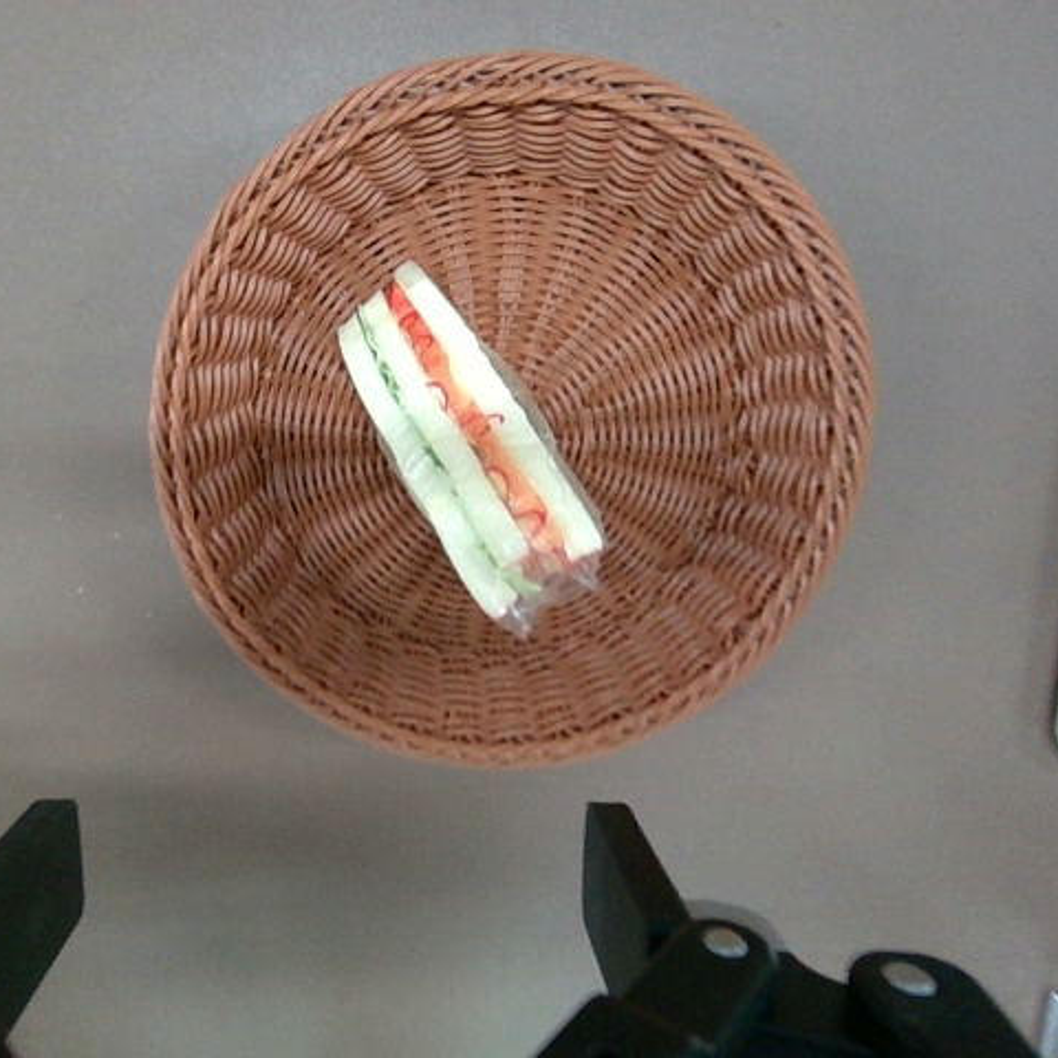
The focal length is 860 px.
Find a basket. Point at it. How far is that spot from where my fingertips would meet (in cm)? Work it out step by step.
Where the fingertips would meet: pixel (339, 814), depth: about 16.3 cm
Basket: pixel (265, 552), depth: about 39.6 cm
Ahead = object depth - fingertip depth = 39.6 - 16.3 = 23.3 cm
Right of the fingertips: about -5.1 cm
Down from the fingertips: about -4.7 cm
Distance = sqrt(ahead^2 + right^2 + down^2) = sqrt(23.3^2 + (-5.1)^2 + (-4.7)^2) = 24.3 cm
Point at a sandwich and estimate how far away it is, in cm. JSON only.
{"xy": [468, 450], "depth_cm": 30.5}
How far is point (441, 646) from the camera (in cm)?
42.2
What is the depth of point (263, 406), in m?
0.389
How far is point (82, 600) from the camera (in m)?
0.431
